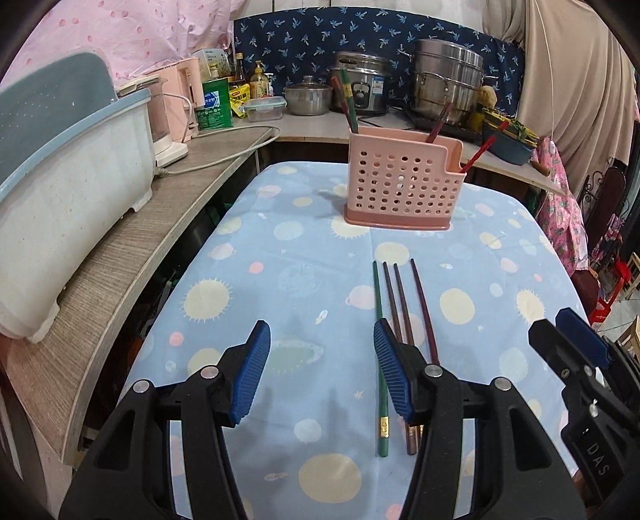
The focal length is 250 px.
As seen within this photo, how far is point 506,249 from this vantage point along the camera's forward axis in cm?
34.5

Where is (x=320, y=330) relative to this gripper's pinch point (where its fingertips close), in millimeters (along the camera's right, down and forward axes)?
(-1, 41, 127)

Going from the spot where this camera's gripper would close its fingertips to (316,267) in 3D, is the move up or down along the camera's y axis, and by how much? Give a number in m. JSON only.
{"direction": "up", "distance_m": 0.024}

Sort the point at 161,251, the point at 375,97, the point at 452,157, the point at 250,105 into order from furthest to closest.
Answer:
the point at 375,97
the point at 250,105
the point at 452,157
the point at 161,251

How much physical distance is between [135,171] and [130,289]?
0.595 ft

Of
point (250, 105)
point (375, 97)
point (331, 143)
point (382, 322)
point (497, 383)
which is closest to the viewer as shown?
point (497, 383)

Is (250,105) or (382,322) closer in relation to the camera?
(382,322)

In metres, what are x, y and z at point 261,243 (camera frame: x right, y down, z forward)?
(-0.087, -0.023, 0.354)

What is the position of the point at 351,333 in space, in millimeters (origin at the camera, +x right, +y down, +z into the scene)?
(33, 79, 255)

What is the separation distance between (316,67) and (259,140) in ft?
2.481

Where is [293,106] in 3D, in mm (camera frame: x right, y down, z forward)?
(-103, -565, 778)

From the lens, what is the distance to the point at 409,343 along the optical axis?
240 millimetres

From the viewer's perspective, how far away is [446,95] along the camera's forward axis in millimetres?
615

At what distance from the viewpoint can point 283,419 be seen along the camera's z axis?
0.188 m

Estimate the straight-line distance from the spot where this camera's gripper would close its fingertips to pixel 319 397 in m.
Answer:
0.121

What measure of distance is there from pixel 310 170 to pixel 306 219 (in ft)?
0.636

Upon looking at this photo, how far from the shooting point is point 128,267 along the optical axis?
9.03 inches

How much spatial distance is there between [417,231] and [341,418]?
30.2cm

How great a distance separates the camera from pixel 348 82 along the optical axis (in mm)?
231

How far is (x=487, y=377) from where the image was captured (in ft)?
0.664

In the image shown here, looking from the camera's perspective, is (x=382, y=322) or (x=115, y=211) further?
(x=115, y=211)

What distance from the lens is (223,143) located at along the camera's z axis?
0.513m

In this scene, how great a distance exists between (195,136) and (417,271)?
670mm

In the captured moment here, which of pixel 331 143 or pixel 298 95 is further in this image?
pixel 298 95

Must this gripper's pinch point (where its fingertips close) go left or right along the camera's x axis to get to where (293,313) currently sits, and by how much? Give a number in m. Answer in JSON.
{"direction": "left", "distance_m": 0.031}

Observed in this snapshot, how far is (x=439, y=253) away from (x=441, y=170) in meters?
0.123

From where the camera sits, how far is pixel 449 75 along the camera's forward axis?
1.850ft
